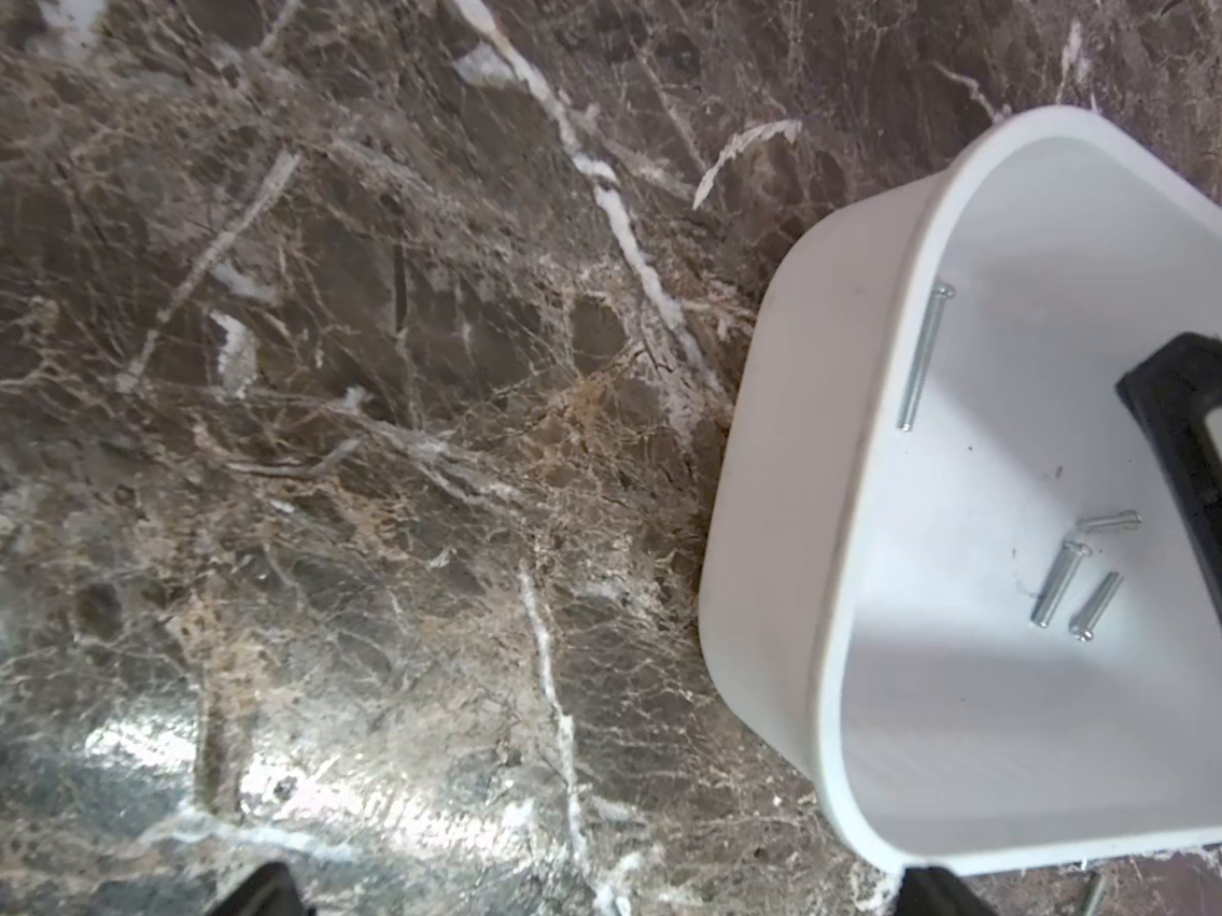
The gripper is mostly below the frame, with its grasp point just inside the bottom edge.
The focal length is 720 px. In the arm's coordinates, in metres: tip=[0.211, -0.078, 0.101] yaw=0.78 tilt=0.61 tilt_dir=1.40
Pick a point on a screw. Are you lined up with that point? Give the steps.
Screw: pixel (1073, 551)
Going straight down, the gripper lands at: (417, 674)
Offset right in the image ≈ 0.236 m
Offset up in the image ≈ 0.007 m
Image right, in the arm's axes = (cos(yaw), sin(yaw)) = (cos(0.78), sin(0.78)) = (0.711, 0.703)
Image up, in the arm's axes = (-sin(yaw), cos(yaw)) = (-0.703, 0.711)
Move = offset right × image right + offset up × image up = 0.236 × (0.711, 0.703) + 0.007 × (-0.703, 0.711) = (0.163, 0.171) m
New position = tip + move = (0.211, -0.078) + (0.163, 0.171) = (0.374, 0.093) m
Length of the move = √(0.163² + 0.171²) = 0.236 m
Lined up (within 0.02 m)? 0.236 ≥ 0.02, so no
